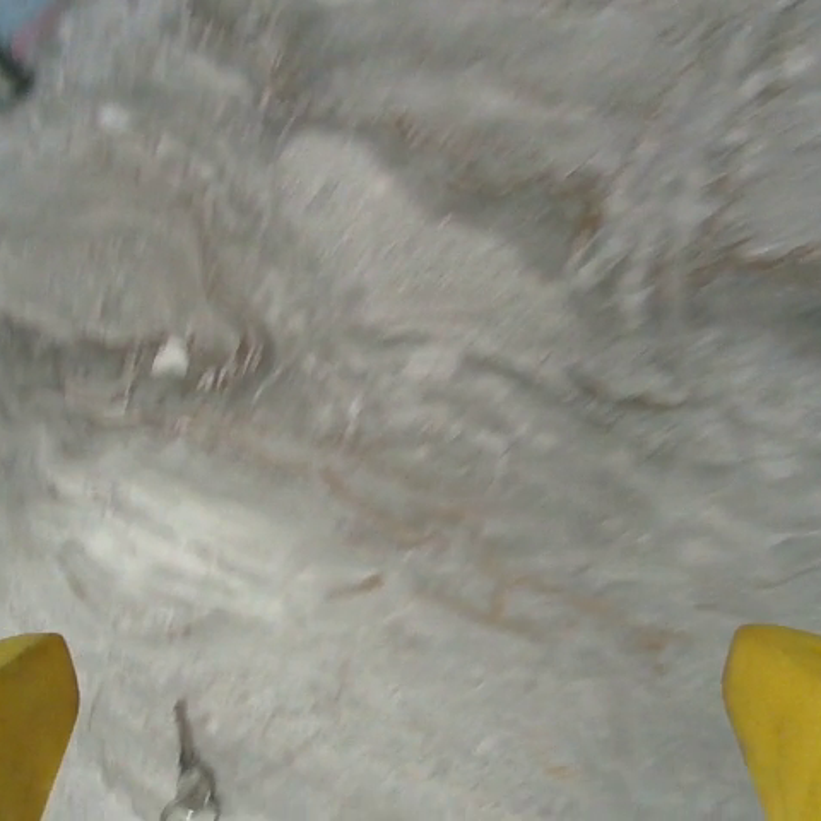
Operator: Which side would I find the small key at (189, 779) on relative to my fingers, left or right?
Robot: From what I can see, left.
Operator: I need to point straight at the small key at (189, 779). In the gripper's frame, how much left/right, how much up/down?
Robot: The gripper should go 7.8 cm left and 16.1 cm down.
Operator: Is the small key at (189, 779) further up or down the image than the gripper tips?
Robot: In the image, the small key at (189, 779) appears further down.
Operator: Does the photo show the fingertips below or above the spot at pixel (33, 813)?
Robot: In the photo, the fingertips are above the spot at pixel (33, 813).
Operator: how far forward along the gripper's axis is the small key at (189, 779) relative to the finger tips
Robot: About 9.9 cm.
